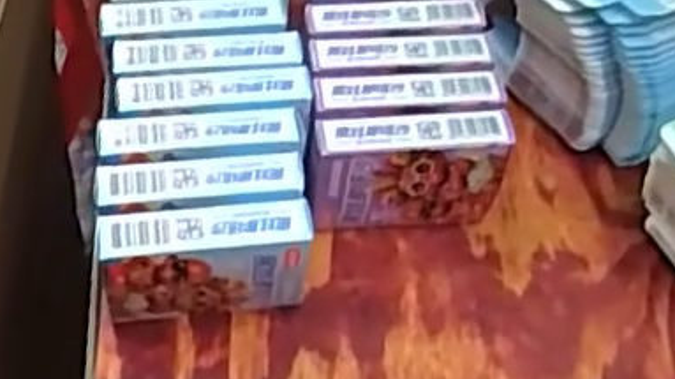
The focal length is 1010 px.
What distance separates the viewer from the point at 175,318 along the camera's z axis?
474mm

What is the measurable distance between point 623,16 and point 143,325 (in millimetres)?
277

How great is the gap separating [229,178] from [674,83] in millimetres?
238

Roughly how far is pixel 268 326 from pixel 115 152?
4.39 inches

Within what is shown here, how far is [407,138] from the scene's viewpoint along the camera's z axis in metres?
0.47

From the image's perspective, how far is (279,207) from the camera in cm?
44.0

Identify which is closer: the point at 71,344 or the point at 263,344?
the point at 263,344

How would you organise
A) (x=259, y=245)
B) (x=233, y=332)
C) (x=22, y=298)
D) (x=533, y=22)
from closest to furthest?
(x=259, y=245), (x=233, y=332), (x=533, y=22), (x=22, y=298)

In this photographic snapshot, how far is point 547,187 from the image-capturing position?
1.797 ft

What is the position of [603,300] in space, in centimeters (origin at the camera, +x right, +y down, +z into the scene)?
(13.1, 5.5, 50.9)

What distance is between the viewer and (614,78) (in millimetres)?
525

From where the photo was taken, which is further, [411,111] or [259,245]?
[411,111]

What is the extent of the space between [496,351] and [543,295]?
4.1 cm

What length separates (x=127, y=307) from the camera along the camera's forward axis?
457mm

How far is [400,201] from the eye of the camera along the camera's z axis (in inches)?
19.55

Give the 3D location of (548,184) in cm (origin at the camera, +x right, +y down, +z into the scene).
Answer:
(11.2, -0.3, 54.9)

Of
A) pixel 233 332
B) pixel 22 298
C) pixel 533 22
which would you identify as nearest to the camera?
pixel 233 332

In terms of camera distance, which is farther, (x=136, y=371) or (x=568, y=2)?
(x=568, y=2)

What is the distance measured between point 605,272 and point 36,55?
0.56m

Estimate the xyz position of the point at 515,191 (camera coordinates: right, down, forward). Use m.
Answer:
(0.094, 0.001, 0.545)

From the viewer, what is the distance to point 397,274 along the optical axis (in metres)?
0.50

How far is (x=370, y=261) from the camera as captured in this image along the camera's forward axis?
1.657 feet

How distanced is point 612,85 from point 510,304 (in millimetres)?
125
